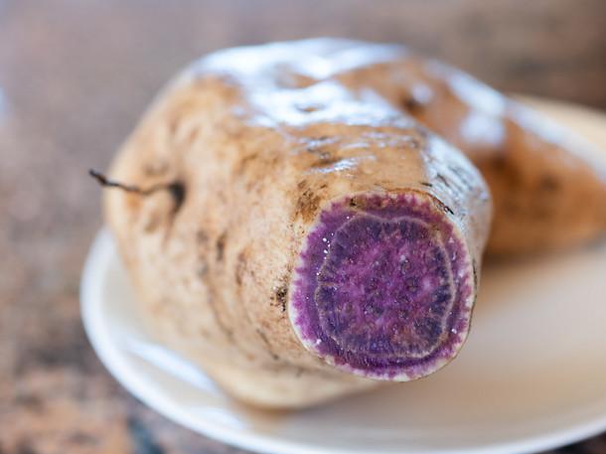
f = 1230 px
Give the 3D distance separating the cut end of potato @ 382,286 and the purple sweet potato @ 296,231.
2.5 cm
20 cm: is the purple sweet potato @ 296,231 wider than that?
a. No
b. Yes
a. No
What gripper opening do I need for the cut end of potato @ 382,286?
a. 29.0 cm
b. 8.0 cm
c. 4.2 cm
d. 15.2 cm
c. 4.2 cm
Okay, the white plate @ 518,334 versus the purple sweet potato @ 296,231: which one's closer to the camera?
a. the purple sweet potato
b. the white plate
a. the purple sweet potato
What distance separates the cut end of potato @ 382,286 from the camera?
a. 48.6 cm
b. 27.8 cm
b. 27.8 cm
